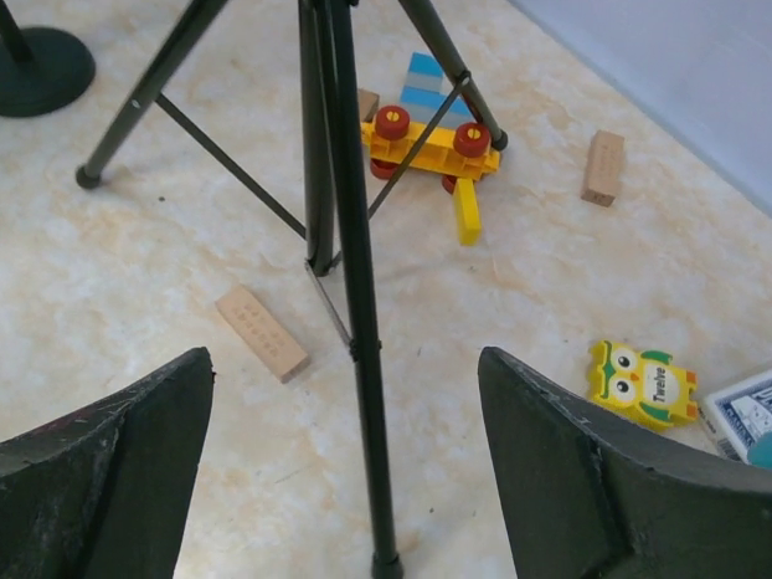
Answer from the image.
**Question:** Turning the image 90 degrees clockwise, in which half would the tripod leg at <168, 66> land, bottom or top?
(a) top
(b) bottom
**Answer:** a

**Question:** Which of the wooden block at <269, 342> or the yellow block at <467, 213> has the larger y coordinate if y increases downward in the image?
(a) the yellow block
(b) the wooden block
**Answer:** b

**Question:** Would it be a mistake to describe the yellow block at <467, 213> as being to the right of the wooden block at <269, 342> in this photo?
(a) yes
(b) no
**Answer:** b

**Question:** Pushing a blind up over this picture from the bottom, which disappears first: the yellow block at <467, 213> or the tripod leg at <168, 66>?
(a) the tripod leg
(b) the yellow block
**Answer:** b

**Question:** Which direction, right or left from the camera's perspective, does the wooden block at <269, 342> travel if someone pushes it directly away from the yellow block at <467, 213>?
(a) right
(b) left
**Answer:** b

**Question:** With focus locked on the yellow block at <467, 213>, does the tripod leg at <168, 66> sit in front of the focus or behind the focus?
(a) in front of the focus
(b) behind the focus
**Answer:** a

